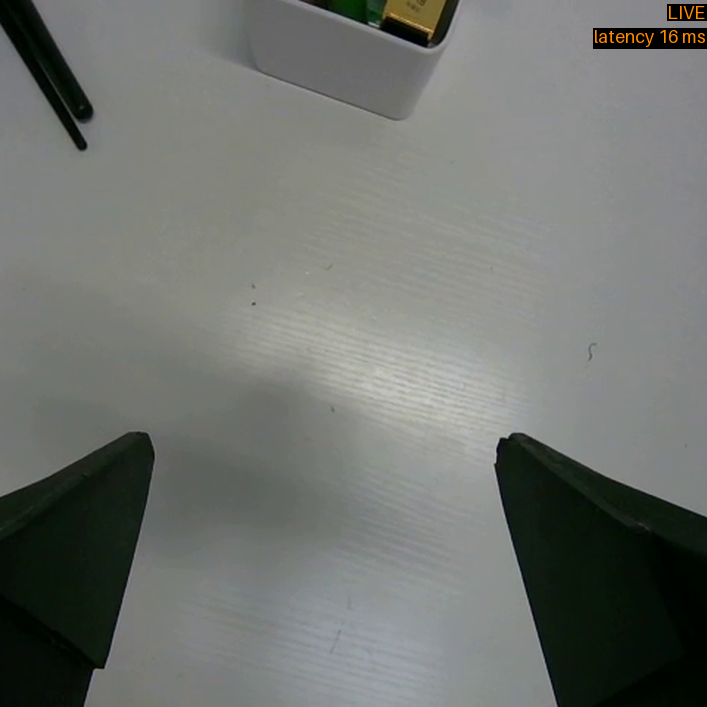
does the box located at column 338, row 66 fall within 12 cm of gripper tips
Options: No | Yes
No
